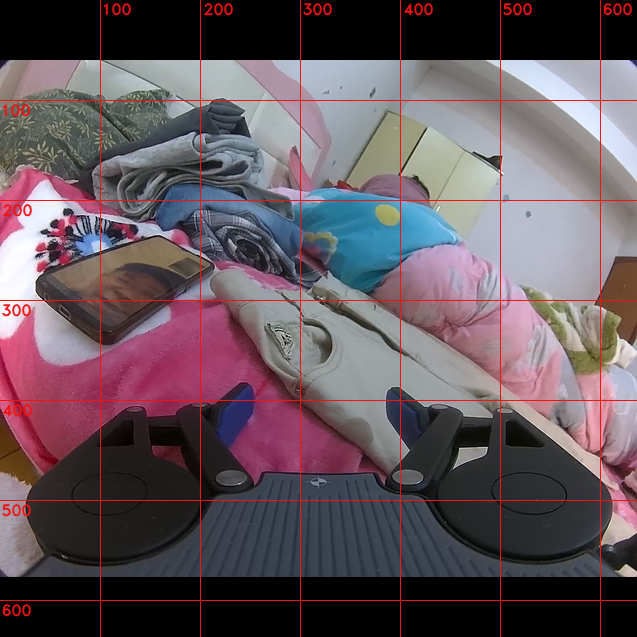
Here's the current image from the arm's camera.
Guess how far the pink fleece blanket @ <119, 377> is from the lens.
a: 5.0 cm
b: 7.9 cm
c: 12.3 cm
c: 12.3 cm
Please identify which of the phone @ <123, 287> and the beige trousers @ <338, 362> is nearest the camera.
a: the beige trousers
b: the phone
b: the phone
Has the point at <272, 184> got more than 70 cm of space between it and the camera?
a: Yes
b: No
a: Yes
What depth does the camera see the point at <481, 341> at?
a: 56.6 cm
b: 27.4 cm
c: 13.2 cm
a: 56.6 cm
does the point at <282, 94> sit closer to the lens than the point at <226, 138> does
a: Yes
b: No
b: No
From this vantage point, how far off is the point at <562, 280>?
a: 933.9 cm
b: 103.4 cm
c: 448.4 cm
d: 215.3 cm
d: 215.3 cm
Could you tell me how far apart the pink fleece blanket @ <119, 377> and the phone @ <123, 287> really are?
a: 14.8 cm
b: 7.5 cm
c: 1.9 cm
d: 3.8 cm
b: 7.5 cm
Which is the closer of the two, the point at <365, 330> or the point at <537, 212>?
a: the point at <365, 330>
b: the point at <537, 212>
a: the point at <365, 330>
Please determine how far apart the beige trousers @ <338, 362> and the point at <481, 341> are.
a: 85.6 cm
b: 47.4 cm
b: 47.4 cm
